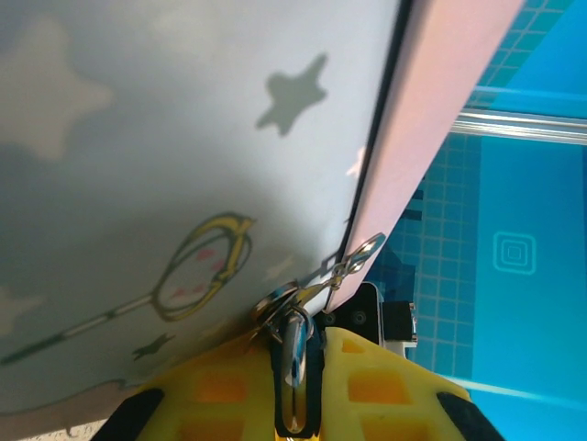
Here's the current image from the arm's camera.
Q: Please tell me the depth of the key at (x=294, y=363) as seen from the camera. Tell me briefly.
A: Maybe 6.4 centimeters.
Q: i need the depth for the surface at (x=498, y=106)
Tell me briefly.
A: Somewhere near 68.8 centimeters.
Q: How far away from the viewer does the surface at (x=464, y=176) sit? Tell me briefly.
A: It's about 71.0 centimeters away.
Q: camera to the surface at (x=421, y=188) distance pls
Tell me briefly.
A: It's about 71.2 centimeters away.
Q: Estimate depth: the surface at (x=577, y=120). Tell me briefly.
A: It's about 68.0 centimeters away.
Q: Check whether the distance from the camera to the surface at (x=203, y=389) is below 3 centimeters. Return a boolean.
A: false
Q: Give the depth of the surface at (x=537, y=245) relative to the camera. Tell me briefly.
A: I'd say 66.3 centimeters.
